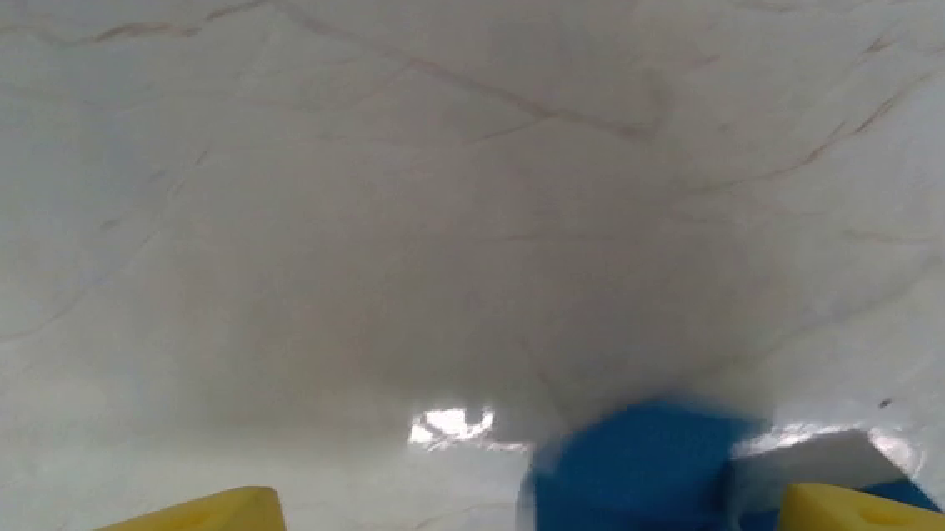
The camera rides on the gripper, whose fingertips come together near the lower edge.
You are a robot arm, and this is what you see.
Q1. Please say if the blue brick at pixel (642, 523) is on the left or right of the tool.
A1. right

Q2. Approach-axis distance from fingertips to the blue brick at pixel (642, 523), please. [centimetres]
A2. 1.8 cm

Q3. Compute the up-down displacement of the blue brick at pixel (642, 523) from the gripper's pointing axis in the end effector's frame. [centimetres]
A3. down by 2.0 cm

